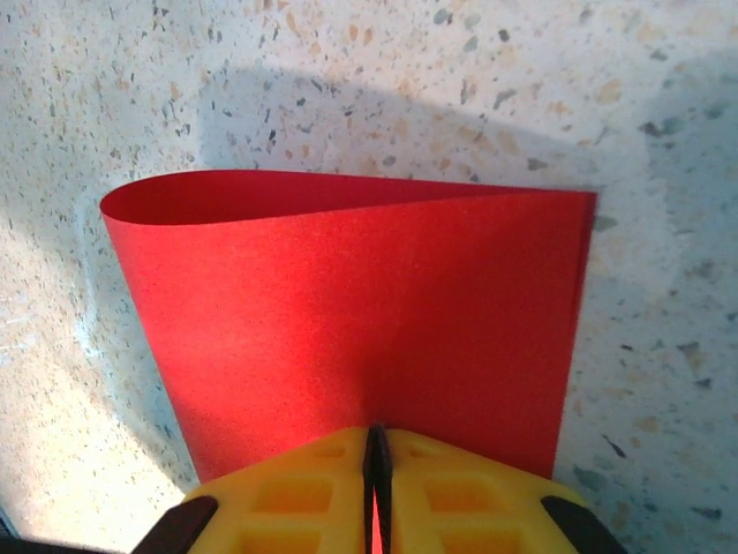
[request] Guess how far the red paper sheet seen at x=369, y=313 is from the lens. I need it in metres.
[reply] Approximately 0.08 metres
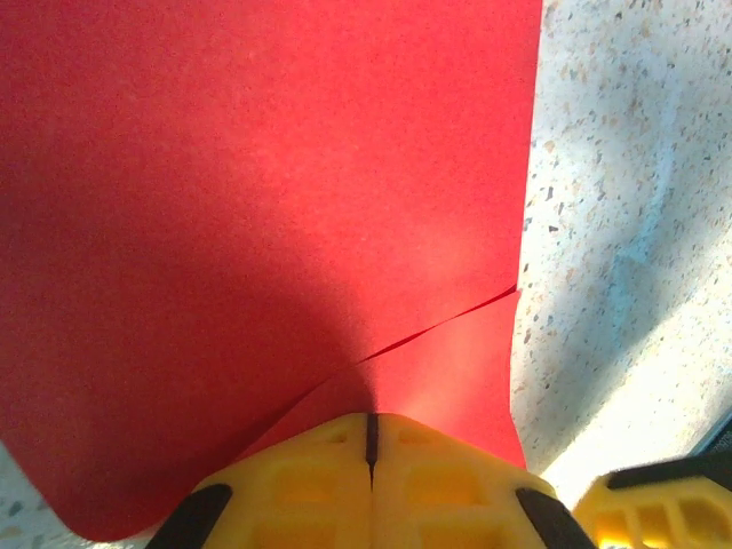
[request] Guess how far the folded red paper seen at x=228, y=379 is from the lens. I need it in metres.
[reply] Approximately 0.07 metres
